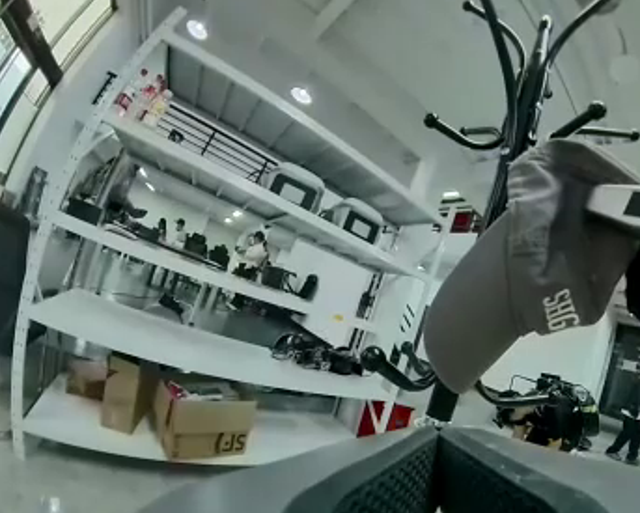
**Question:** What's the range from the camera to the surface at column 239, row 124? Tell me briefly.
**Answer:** Roughly 170.2 centimeters from the viewpoint.

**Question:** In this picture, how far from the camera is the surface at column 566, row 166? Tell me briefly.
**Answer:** 16.3 centimeters or so.

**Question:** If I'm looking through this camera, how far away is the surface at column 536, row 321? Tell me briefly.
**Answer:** It's roughly 17.2 centimeters from the lens.

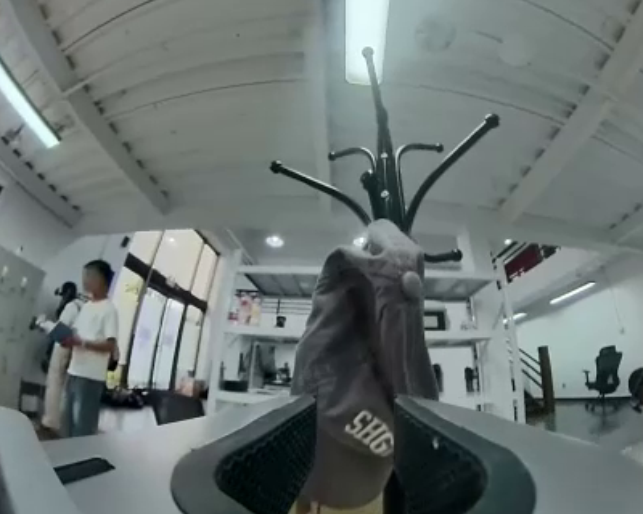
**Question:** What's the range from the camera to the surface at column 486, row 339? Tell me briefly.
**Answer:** Roughly 142.8 centimeters from the viewpoint.

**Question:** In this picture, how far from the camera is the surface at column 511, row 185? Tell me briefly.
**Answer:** 191.0 centimeters or so.

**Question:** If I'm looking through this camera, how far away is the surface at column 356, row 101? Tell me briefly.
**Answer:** It's roughly 152.9 centimeters from the lens.

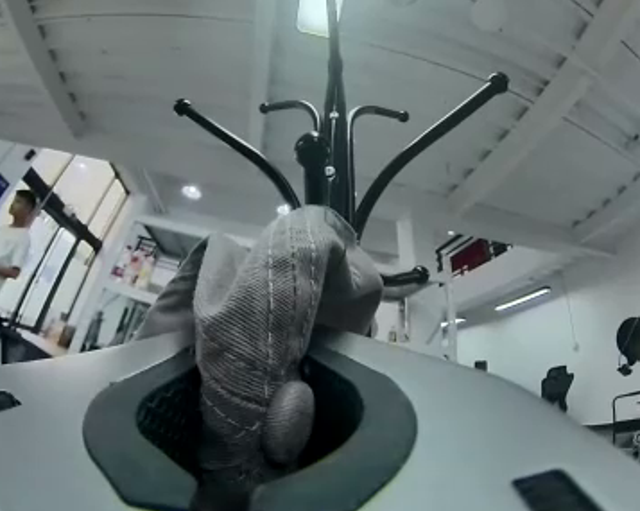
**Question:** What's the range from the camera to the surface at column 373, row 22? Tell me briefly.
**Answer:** Roughly 113.2 centimeters from the viewpoint.

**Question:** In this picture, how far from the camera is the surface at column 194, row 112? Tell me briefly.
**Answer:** 25.8 centimeters or so.

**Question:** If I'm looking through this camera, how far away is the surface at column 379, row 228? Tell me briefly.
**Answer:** It's roughly 262.4 centimeters from the lens.

